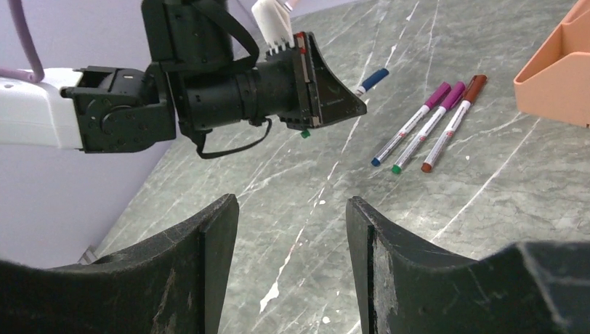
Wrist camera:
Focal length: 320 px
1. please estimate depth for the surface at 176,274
Close to 3.2 in.
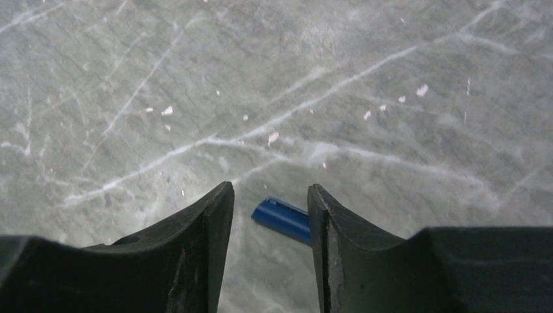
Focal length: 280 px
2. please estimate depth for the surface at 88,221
Close to 7.0 in.
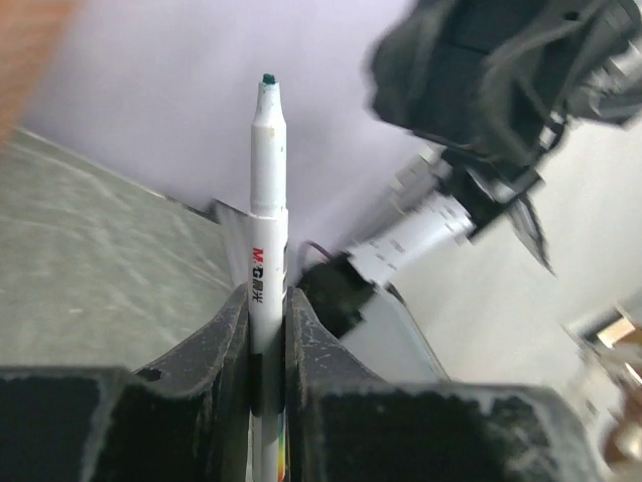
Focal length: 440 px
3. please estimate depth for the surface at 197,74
Close to 23.1 in.
